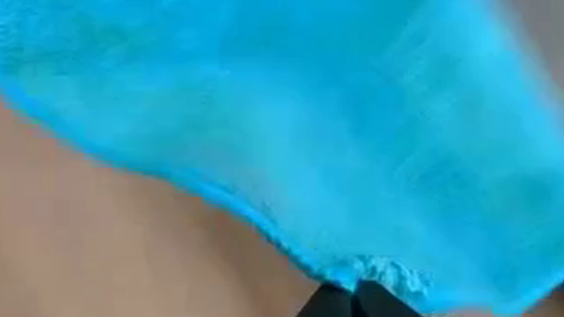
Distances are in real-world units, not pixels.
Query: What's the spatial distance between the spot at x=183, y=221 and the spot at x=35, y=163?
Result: 8.4 cm.
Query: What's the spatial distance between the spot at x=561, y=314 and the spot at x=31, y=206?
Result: 26.9 cm.
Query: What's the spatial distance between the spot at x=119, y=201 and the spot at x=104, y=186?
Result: 1.1 cm.
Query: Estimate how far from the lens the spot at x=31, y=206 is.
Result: 30.1 cm.
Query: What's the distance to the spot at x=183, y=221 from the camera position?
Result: 29.8 cm.
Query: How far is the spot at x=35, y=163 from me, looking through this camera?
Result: 30.9 cm.
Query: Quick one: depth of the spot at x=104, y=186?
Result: 30.4 cm.
